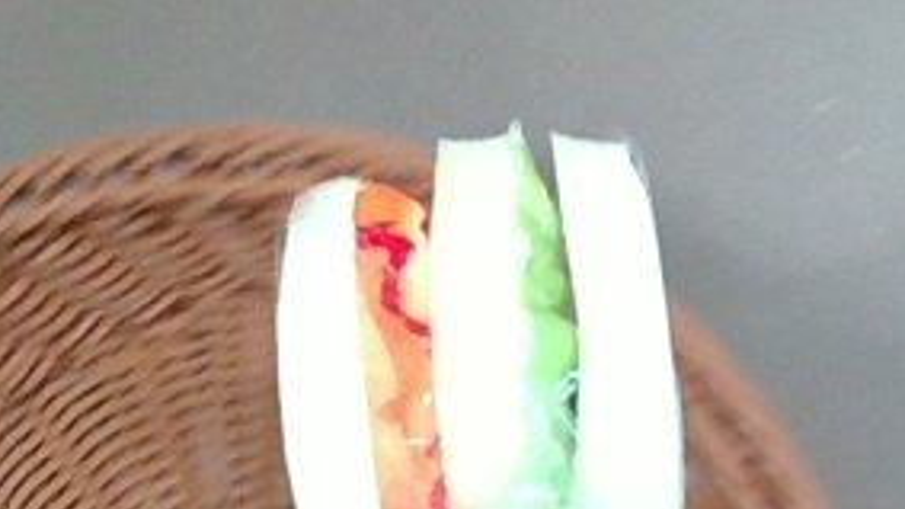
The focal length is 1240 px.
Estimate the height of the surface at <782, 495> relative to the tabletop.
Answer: 5.9cm
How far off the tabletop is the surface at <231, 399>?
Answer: 1.8cm
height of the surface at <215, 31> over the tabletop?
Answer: 0.0cm
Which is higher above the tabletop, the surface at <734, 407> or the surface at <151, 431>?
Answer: The surface at <734, 407>
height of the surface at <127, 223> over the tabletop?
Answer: 4.9cm
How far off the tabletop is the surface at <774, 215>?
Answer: 0.0cm
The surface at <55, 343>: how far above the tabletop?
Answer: 2.1cm
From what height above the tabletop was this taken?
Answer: 32.8cm
